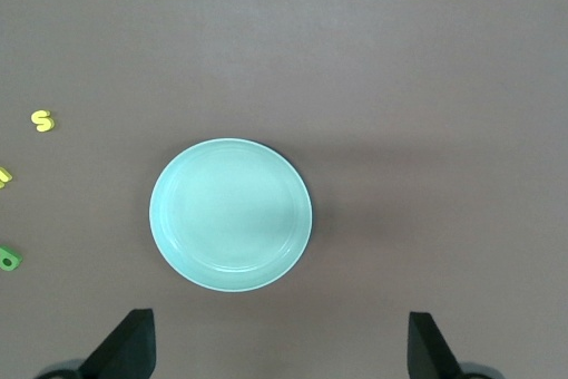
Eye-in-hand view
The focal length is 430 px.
The side offset from the fingertips to the blue plate at pixel (231, 205) works out to 9.2 centimetres left.
For the fingertips to be even with the blue plate at pixel (231, 205), the arm must advance 38.3 centimetres.
